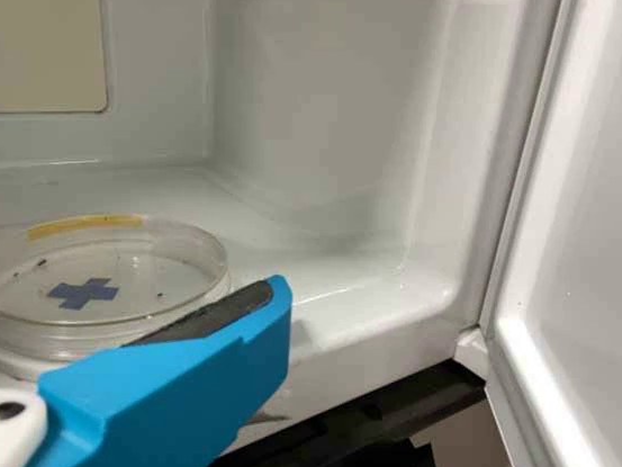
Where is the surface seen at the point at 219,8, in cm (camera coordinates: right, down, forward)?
(-6.6, -16.3, 36.6)

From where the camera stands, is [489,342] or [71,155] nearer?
[489,342]

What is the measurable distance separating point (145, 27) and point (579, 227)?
31.3 cm

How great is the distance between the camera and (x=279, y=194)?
33.6 cm

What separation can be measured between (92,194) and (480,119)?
23.9 cm

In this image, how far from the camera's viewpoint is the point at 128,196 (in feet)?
1.063

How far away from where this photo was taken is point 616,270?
0.146 m

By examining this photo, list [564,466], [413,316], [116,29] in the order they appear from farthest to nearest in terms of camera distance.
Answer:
1. [116,29]
2. [413,316]
3. [564,466]

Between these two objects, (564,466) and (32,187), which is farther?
(32,187)

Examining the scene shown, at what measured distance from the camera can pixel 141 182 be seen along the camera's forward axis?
351 millimetres

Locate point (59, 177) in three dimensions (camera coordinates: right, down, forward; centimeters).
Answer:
(-17.3, -3.9, 34.3)

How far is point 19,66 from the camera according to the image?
1.064ft

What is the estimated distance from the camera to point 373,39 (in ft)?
0.810

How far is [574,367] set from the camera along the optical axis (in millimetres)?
162

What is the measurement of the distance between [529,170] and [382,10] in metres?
0.107

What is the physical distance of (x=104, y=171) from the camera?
0.367 metres

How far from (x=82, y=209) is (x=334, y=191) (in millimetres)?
147

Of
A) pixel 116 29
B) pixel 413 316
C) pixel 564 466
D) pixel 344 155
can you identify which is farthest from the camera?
pixel 116 29

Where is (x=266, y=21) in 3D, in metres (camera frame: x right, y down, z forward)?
(-0.029, -0.135, 0.324)

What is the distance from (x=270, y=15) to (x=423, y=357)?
0.740ft

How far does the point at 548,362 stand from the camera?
0.564 feet

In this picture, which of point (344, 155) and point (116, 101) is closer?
point (344, 155)

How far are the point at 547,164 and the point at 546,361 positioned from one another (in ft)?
0.216
